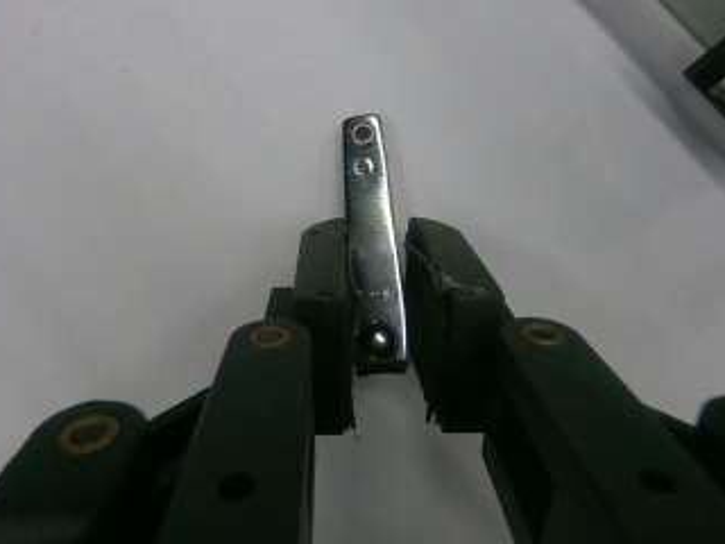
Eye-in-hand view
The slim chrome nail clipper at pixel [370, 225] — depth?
Approx. 0.096 m.

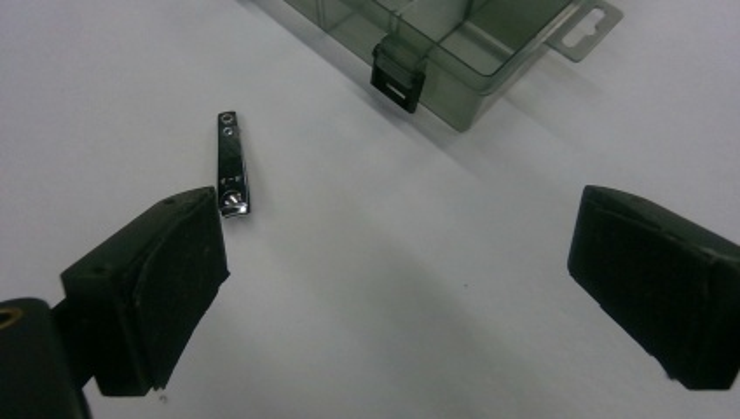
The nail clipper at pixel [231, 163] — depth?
Approx. 0.165 m.

